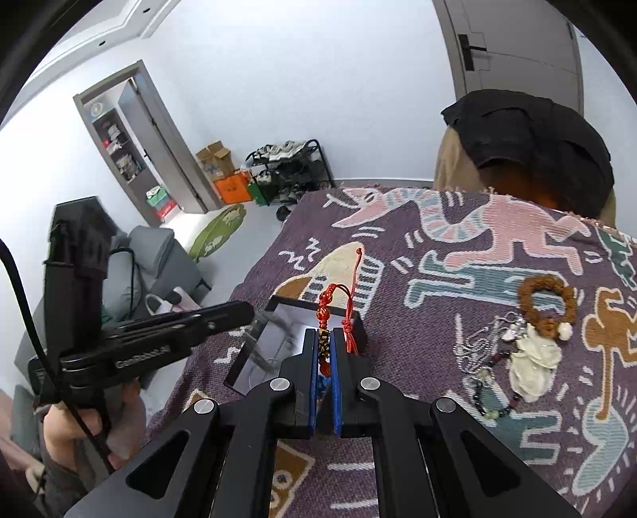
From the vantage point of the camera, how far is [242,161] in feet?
7.130

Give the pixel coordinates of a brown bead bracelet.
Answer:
[548,303]

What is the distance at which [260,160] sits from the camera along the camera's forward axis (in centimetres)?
175.6

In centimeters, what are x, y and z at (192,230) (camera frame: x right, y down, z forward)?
(-146.5, -49.0, 247.0)

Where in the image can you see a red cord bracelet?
(325, 315)

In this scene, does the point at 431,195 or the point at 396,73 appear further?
the point at 396,73

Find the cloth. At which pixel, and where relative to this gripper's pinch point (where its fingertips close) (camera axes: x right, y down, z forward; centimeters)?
(498, 239), offset (25.6, -8.7, 16.1)

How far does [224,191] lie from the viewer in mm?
2399

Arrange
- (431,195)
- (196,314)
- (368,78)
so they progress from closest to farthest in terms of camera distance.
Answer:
(196,314) → (431,195) → (368,78)

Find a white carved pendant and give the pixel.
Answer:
[534,363]

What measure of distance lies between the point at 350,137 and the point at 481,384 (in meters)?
1.753

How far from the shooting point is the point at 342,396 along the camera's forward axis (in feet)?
0.250

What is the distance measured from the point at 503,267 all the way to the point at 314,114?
5.627 ft

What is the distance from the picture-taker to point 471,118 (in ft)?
1.269

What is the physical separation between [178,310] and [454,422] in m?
1.506

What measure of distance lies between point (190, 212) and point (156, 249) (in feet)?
6.504

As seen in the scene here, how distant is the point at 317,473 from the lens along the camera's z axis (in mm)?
179

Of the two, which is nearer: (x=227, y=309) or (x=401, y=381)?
(x=227, y=309)

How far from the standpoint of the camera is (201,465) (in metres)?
0.044

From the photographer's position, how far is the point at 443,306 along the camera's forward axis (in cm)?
26.1

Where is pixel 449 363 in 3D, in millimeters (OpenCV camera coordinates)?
(130, 92, 216)
